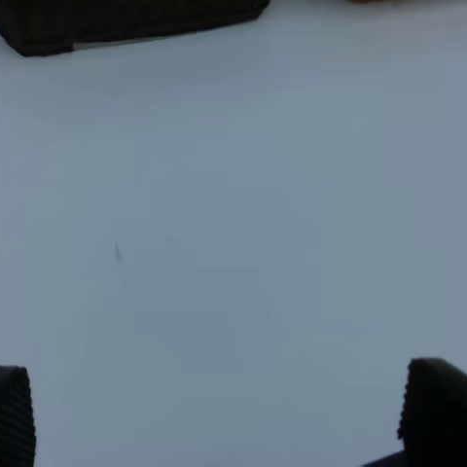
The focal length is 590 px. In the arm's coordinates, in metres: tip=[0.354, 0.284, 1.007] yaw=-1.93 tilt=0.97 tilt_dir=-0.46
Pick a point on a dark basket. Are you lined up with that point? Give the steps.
Dark basket: pixel (35, 26)
Going straight down, the gripper lands: below the image
Offset right in the image ~ -0.101 m
Offset up in the image ~ 0.342 m
Image right, in the arm's axes = (cos(yaw), sin(yaw)) = (cos(-1.93), sin(-1.93)) = (-0.352, -0.936)
Image up, in the arm's axes = (-sin(yaw), cos(yaw)) = (0.936, -0.352)
Move = offset right * image right + offset up * image up = -0.101 * (-0.352, -0.936) + 0.342 * (0.936, -0.352) = (0.356, -0.026) m
New position = tip + move = (0.354, 0.284) + (0.356, -0.026) = (0.710, 0.258) m
Length of the move = sqrt(0.356**2 + (-0.026)**2) = 0.357 m
Lined up (within 0.02 m)? 0.357 >= 0.02, so no
